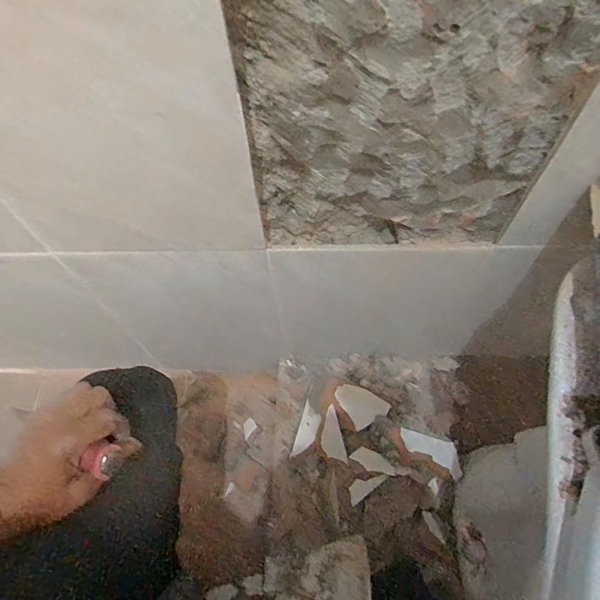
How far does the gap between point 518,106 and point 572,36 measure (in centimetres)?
5.2

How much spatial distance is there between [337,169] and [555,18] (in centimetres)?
18.9

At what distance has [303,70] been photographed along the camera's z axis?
1.026 feet

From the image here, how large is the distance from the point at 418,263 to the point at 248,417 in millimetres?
432

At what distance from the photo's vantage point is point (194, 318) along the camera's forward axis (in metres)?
0.841

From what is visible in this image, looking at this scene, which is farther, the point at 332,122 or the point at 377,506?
the point at 377,506

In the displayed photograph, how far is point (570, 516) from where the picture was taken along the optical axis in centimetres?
28.9

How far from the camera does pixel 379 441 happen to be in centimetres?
66.3

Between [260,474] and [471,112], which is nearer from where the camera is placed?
[471,112]

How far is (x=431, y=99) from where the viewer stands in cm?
32.1

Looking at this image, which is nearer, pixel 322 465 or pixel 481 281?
pixel 322 465

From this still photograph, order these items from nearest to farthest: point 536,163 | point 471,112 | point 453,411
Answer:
point 471,112
point 536,163
point 453,411

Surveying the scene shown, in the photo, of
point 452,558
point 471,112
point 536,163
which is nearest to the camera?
point 471,112

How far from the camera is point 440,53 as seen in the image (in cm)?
29.0

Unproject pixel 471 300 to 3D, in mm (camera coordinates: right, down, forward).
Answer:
(298, 2, 730)

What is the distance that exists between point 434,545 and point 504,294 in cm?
41.0

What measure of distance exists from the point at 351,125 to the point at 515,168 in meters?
0.158

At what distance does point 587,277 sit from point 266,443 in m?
0.572

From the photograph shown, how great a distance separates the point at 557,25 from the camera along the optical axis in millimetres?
276

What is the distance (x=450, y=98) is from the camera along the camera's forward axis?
32.2 cm

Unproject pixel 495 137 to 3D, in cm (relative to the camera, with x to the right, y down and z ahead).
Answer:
(16.2, -13.5, 34.9)

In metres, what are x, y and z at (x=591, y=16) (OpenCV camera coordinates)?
(0.187, -0.181, 0.269)

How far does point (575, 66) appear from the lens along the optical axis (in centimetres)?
29.4
